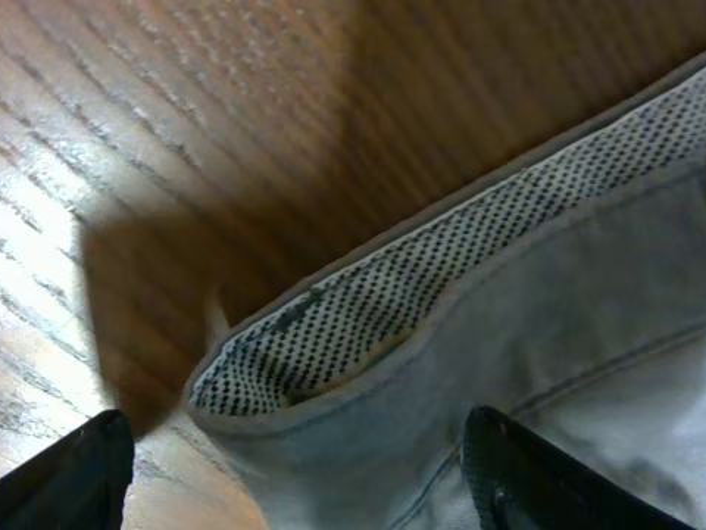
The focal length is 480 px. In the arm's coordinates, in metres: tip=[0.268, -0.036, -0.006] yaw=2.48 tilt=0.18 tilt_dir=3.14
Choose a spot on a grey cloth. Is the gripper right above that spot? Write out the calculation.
Grey cloth: at (592, 331)
Where the gripper would land: (295, 434)
Offset right in the image ≈ 0.062 m
Offset up in the image ≈ 0.018 m
Image right, in the arm's axes = (cos(yaw), sin(yaw)) = (cos(2.48), sin(2.48)) = (-0.789, 0.614)
Image up, in the arm's axes = (-sin(yaw), cos(yaw)) = (-0.614, -0.789)
Move = offset right × image right + offset up × image up = 0.062 × (-0.789, 0.614) + 0.018 × (-0.614, -0.789) = (-0.060, 0.024) m
Target = tip + move = (0.268, -0.036) + (-0.060, 0.024) = (0.208, -0.012) m
Length of the move = √((-0.060)² + 0.024²) = 0.065 m
Lined up (within 0.02 m)? 0.065 ≥ 0.02, so no
